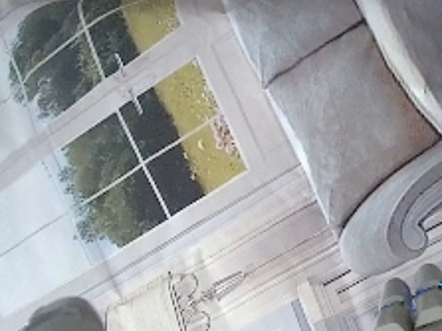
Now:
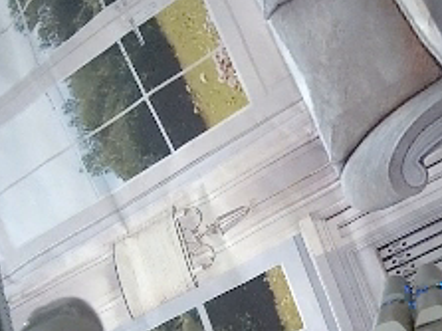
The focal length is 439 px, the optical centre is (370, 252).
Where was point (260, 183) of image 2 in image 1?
[257, 248]
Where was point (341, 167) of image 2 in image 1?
[340, 231]
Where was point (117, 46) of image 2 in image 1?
[116, 115]
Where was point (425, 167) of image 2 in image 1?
[424, 230]
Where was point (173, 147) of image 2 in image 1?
[169, 213]
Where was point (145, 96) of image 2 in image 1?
[142, 163]
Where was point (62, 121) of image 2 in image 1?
[58, 189]
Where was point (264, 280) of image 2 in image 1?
out of view
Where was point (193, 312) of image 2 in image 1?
out of view
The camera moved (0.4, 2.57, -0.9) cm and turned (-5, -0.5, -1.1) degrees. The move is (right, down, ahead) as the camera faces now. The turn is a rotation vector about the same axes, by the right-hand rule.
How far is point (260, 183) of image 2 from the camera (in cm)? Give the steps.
In image 1: (257, 248)
Lens distortion: small, but non-square pixels can throw off triangulation
Estimated depth ≈ 57.0 cm
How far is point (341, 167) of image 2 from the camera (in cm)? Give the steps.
In image 1: (340, 231)
Lens distortion: small, but non-square pixels can throw off triangulation
Estimated depth ≈ 54.3 cm
